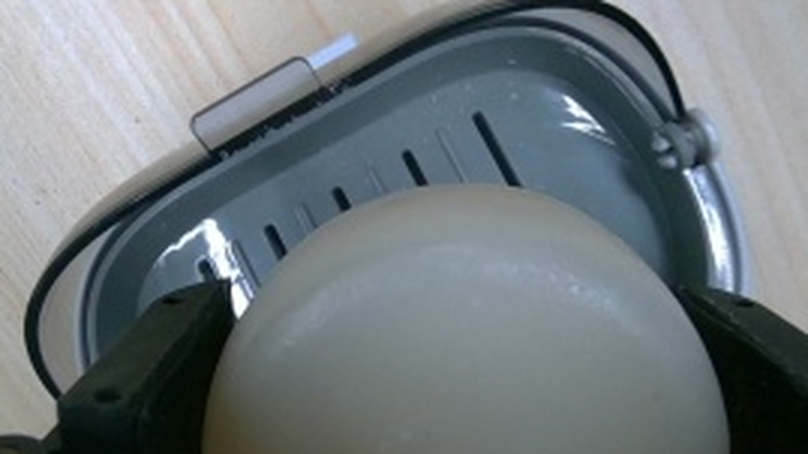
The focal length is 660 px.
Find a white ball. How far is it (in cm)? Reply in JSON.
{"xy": [467, 440], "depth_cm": 7.3}
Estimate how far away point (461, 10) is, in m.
0.144
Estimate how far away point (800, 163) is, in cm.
16.7
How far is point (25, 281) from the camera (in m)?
0.166
